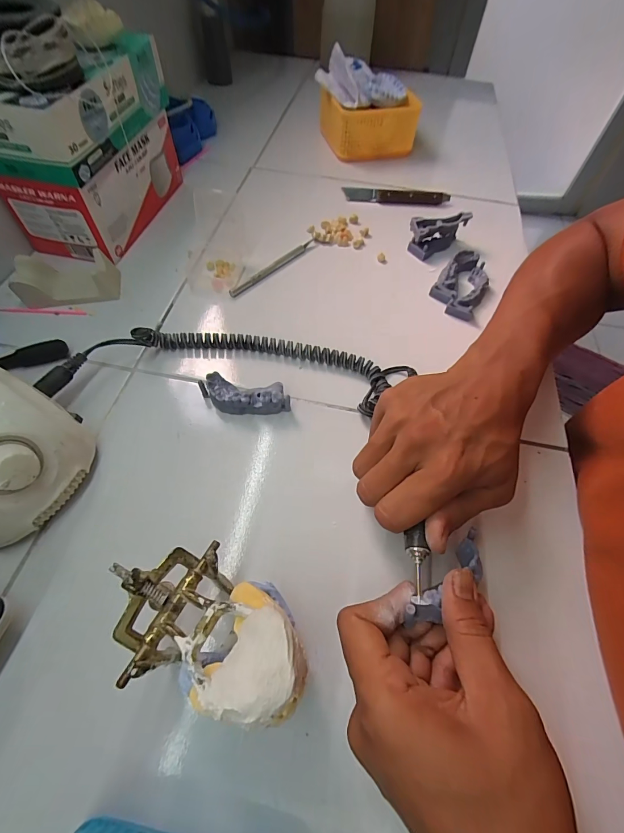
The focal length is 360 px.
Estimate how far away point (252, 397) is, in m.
0.306
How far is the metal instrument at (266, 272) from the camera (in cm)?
41.9
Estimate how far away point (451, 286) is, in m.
0.399
